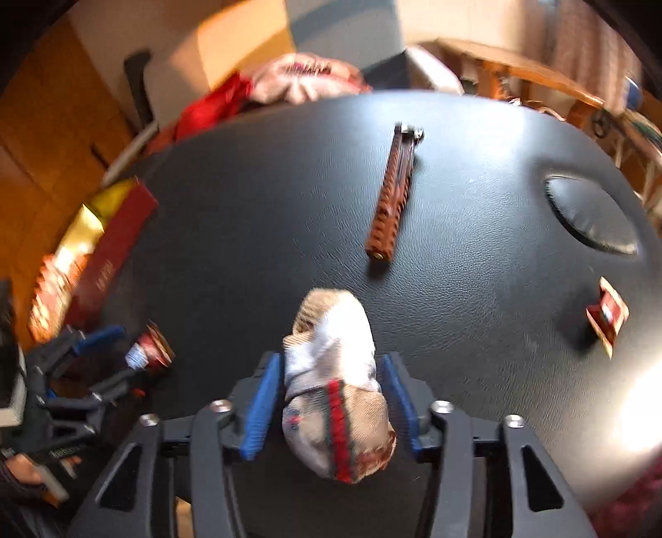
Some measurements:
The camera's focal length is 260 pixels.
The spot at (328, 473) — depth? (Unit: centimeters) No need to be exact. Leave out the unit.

8

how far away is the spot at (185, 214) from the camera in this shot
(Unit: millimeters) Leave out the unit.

257

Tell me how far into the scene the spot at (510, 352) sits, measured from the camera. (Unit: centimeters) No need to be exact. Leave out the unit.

12

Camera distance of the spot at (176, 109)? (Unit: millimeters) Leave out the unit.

767

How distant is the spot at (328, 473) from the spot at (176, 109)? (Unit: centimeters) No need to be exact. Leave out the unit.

131

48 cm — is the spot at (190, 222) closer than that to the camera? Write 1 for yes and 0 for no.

1

